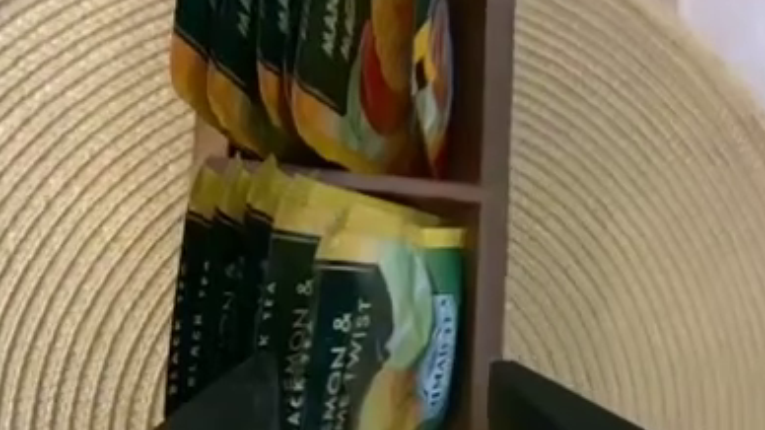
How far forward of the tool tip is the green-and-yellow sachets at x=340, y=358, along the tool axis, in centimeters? 1.4 cm
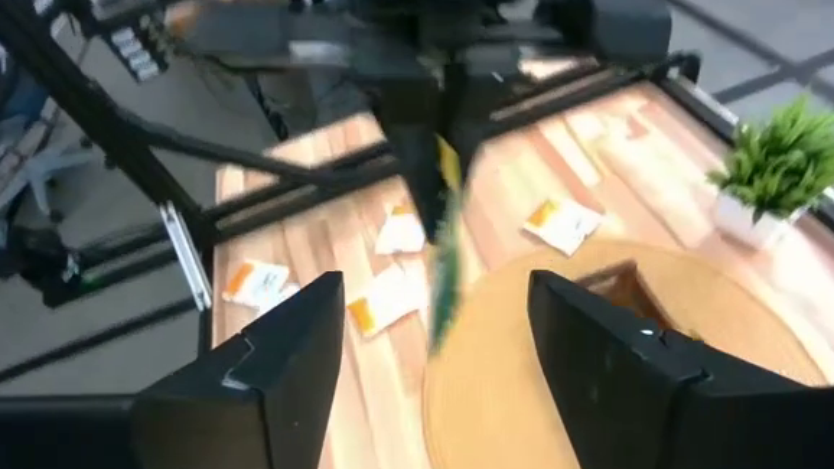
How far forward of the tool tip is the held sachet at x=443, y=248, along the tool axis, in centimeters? 7.7 cm
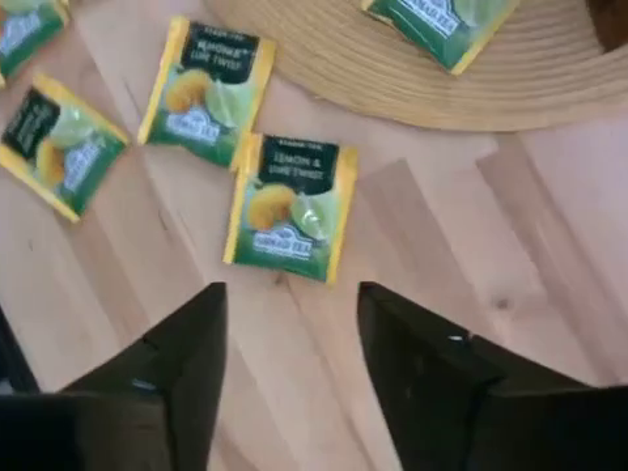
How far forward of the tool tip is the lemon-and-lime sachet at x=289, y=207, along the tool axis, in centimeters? 13.1 cm
